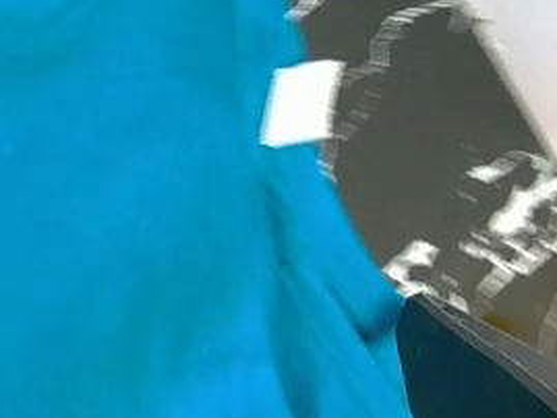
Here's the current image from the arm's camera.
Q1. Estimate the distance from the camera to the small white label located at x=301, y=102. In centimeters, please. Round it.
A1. 26 cm

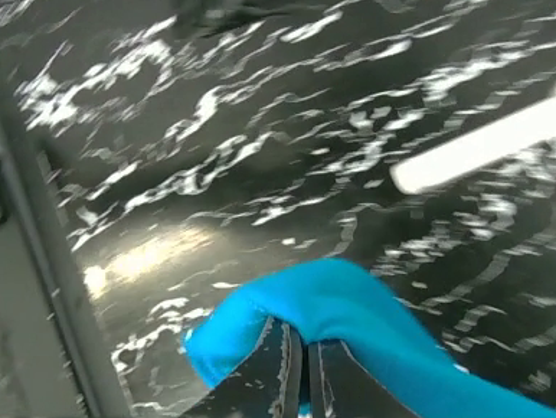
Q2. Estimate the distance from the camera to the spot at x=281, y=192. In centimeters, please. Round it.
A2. 54 cm

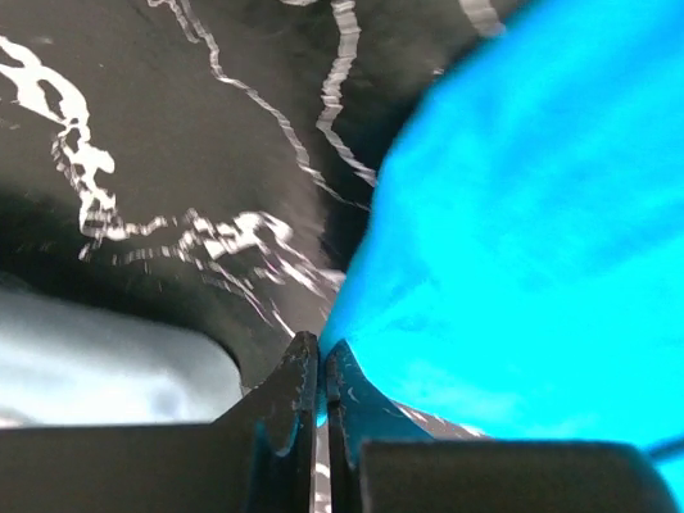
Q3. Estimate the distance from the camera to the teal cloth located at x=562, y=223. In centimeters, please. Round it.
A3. 13 cm

